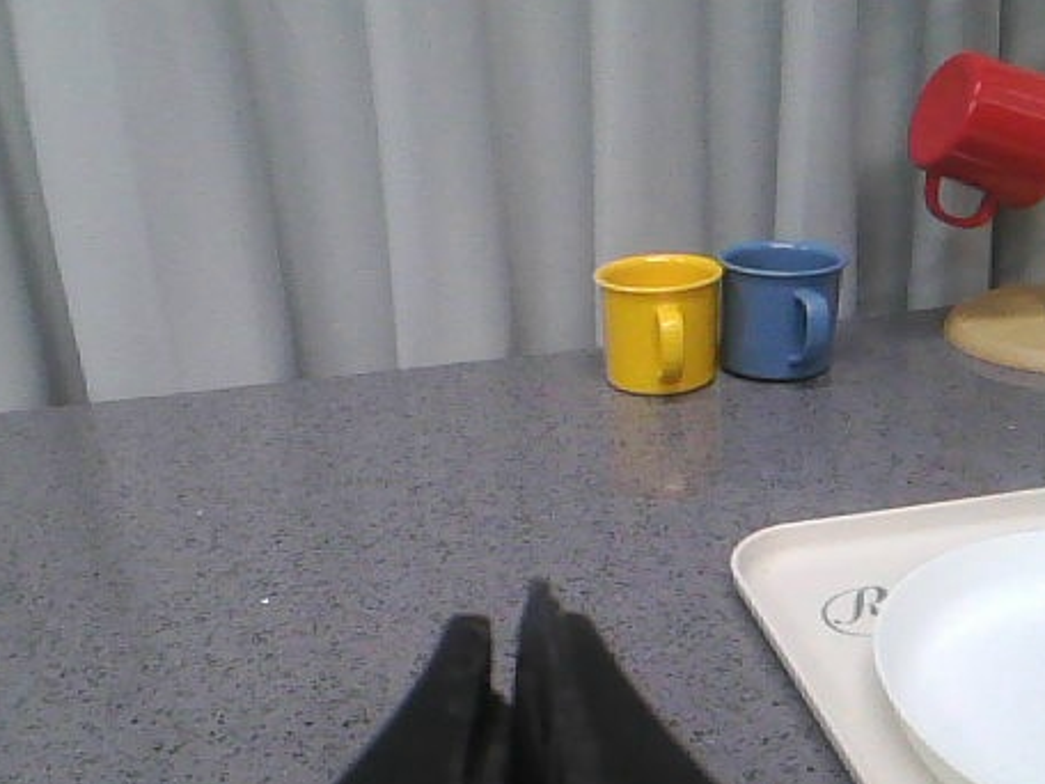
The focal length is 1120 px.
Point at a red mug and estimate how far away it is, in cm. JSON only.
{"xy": [998, 127], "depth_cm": 61.5}
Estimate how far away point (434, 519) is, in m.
0.545
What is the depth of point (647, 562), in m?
0.492
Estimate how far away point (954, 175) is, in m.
0.643
